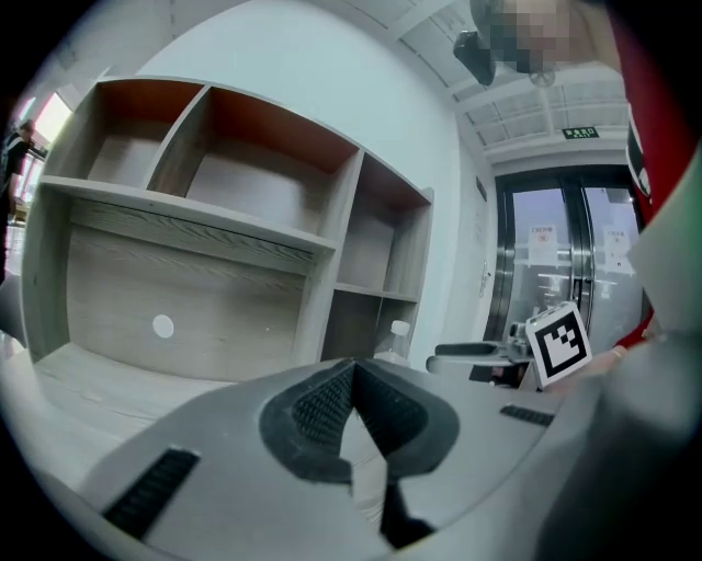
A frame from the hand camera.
> Camera-to-point at (212, 339) range? A rough figure will do.
27 cm
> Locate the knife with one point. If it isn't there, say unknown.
unknown
> I want to know how far the point at (371, 214) is from the camera. A rough figure will do.
46 cm
> Let me know the depth of the bottle. A rough figure will do. If it isn't there, say unknown.
28 cm
